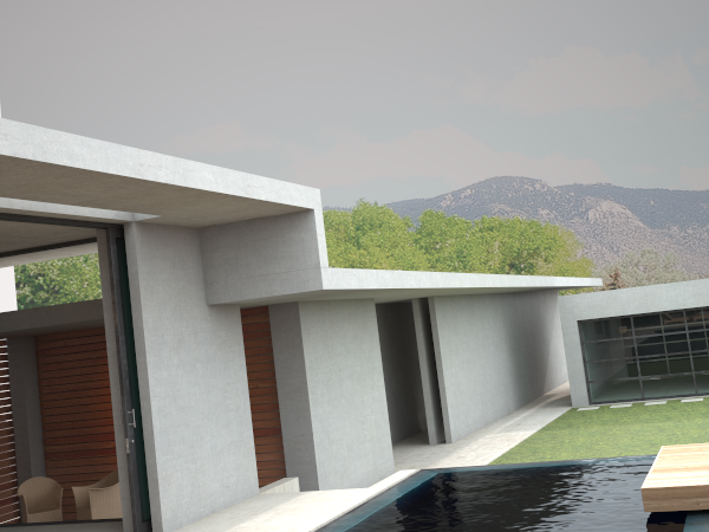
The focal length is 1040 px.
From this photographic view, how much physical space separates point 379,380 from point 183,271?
6.53 meters

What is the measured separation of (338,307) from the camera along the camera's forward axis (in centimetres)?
1634

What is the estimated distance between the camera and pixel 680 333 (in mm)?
25681

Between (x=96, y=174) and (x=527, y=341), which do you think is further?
(x=527, y=341)

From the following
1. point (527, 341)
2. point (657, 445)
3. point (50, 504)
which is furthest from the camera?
point (527, 341)

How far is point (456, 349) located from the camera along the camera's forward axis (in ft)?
74.2

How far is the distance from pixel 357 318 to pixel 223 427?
5091 mm

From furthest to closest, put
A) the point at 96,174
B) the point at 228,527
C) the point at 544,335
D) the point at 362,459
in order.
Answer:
the point at 544,335 → the point at 362,459 → the point at 228,527 → the point at 96,174

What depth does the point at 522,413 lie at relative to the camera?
26249 mm

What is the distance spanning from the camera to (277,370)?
14987 millimetres

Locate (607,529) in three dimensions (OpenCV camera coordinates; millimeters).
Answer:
(2095, 2171, 8802)

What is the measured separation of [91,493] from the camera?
1422 cm

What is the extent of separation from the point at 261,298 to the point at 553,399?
60.6ft

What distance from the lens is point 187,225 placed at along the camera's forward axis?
1197cm

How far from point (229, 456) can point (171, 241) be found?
267 cm

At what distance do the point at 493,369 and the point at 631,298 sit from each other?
3876 millimetres

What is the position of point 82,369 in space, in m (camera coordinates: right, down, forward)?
(-4.30, 1.63, 16.49)

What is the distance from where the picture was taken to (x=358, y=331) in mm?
17045

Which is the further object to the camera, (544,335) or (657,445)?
(544,335)

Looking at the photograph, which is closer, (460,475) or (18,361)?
(460,475)

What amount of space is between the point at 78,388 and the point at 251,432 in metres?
4.68

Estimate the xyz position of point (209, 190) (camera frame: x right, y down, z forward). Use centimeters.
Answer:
(-133, -69, 952)

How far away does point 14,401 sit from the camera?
650 inches
